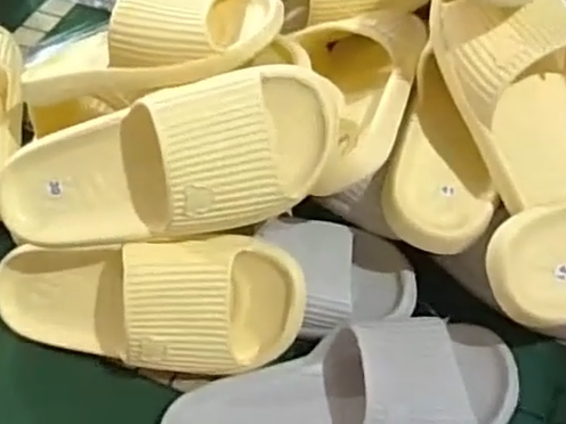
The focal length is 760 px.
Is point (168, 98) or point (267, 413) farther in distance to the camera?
point (267, 413)

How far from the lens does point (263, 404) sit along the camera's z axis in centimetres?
59.6

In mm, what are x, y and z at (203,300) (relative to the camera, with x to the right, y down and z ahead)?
(-56, 62, 534)

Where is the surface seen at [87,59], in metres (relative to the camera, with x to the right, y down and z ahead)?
(-0.175, -0.136, 0.675)

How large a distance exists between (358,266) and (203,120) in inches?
7.57

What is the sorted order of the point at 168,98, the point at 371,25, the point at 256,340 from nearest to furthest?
the point at 168,98 → the point at 256,340 → the point at 371,25

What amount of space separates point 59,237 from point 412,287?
0.893 ft

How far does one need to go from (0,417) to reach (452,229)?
1.219 feet

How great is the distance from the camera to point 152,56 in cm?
57.8

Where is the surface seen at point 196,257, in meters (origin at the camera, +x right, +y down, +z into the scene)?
(-0.061, 0.032, 0.539)

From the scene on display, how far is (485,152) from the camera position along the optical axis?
1.839ft

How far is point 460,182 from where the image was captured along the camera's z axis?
58.9 centimetres

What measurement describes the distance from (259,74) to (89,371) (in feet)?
0.874

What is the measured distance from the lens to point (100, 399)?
57.5 centimetres

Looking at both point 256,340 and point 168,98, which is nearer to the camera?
point 168,98

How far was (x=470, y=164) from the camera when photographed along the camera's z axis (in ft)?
1.949

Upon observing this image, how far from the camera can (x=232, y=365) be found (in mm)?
552

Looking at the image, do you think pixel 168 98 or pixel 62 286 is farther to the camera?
pixel 62 286

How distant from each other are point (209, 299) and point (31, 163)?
16.3 centimetres

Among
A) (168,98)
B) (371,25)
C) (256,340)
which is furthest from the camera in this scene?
(371,25)

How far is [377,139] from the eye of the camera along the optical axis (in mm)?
575

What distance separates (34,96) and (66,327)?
20.7 cm

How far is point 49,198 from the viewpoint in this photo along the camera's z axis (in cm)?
55.4
